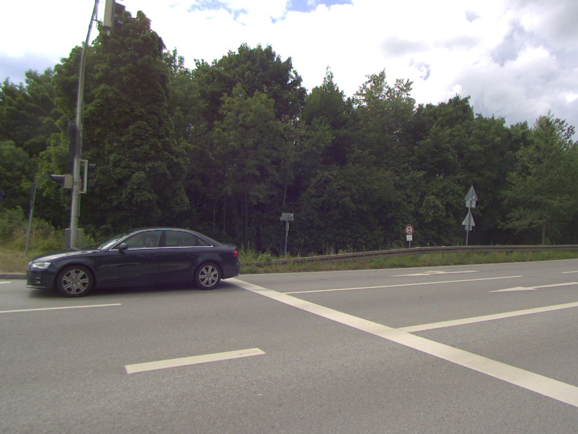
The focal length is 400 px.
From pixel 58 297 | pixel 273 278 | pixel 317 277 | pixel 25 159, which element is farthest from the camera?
pixel 25 159

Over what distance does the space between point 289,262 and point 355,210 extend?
17.7 meters

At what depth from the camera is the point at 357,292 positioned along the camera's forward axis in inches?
350

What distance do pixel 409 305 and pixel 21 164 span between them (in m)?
26.3

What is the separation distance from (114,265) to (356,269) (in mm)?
8229

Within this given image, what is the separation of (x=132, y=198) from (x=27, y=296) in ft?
36.0

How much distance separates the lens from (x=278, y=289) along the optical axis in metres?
9.04

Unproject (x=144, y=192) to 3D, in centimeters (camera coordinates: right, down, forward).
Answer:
(-639, -105, 1763)

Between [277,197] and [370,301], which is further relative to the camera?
[277,197]

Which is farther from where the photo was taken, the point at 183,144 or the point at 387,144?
the point at 387,144

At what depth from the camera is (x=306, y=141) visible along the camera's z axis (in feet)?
96.0

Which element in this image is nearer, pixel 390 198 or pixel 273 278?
pixel 273 278

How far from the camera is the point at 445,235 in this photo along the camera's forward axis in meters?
33.1

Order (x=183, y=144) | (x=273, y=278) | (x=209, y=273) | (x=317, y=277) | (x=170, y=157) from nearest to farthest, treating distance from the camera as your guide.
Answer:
(x=209, y=273)
(x=273, y=278)
(x=317, y=277)
(x=170, y=157)
(x=183, y=144)

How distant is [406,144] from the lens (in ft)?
116

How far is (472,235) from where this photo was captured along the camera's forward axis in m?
36.5

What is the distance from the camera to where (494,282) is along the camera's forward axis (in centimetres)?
1158

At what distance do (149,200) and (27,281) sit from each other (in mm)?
9723

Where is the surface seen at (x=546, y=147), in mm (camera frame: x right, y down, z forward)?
(19450, -5009, 30680)

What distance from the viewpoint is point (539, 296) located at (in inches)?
362

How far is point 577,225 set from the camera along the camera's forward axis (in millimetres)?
52890

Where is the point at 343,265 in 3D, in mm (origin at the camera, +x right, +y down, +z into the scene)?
(2054, 1759, 15119)

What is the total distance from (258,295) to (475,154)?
3111 centimetres
